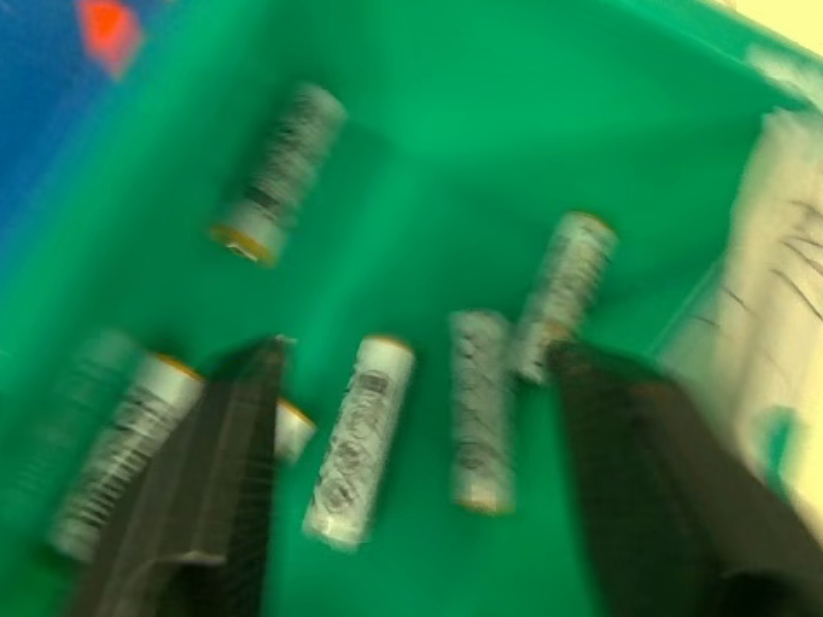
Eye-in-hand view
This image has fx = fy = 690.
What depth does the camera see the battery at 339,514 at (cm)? 16.7 cm
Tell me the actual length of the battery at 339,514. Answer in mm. 54 mm
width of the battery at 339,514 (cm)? 1.5 cm
